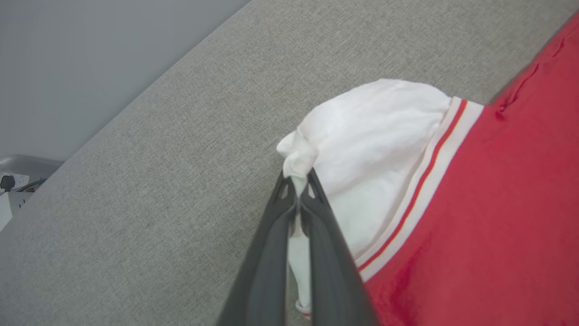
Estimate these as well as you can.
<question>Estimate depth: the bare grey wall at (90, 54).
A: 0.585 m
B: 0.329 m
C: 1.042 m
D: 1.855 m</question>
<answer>B</answer>
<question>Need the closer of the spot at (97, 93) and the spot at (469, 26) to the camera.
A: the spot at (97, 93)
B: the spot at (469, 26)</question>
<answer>B</answer>
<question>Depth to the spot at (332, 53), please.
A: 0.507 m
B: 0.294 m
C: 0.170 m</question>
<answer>C</answer>
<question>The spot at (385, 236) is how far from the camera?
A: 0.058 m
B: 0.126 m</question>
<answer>B</answer>
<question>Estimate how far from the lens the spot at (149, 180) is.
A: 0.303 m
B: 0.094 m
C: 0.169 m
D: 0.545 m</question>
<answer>C</answer>
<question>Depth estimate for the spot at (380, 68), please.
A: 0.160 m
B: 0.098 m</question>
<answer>A</answer>
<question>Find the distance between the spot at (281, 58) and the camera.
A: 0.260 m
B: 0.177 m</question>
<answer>B</answer>
